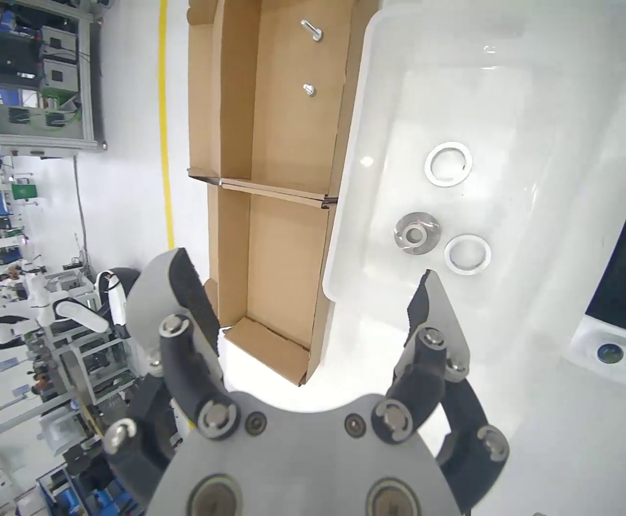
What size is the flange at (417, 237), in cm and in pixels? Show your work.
Physical span ≈ 5.4 cm
Edges: (417, 212), (417, 254)
Apparent span = 254 − 212 = 42 px
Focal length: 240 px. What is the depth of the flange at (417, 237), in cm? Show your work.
Distance = focal length × physical span / apparent span = 240 × 5.4 / 42 = 30.9 cm
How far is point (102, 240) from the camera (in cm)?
277.8
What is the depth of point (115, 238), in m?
2.572
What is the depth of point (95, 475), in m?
2.583
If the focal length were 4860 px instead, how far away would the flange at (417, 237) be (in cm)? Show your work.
Distance = focal length × physical span / apparent span = 4860 × 5.4 / 42 = 624.9 cm
